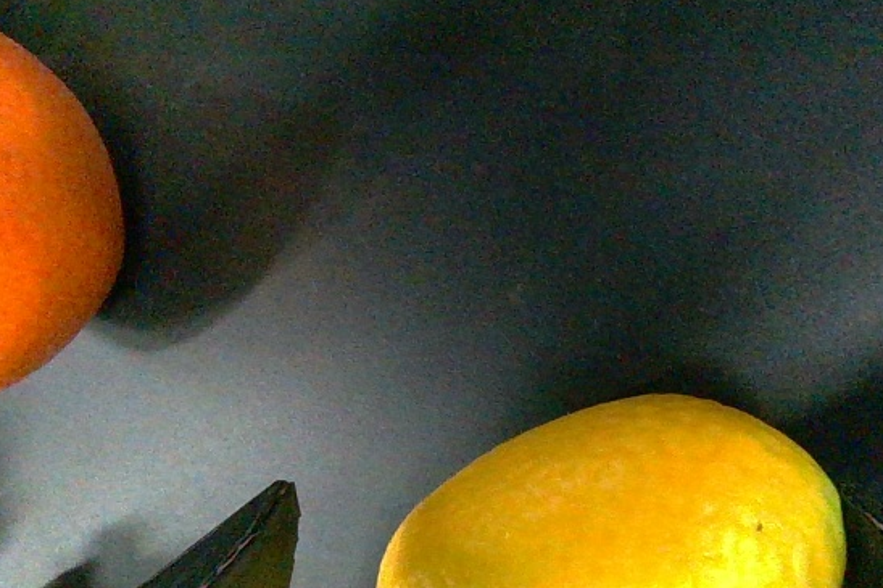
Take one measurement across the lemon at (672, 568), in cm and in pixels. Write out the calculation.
Actual size ≈ 6.9 cm
Endpoints: (379, 568), (843, 568)
Apparent size = 843 - 379 = 464 px
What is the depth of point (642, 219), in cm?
12.0
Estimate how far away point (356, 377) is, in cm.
15.0
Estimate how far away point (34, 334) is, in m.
0.15
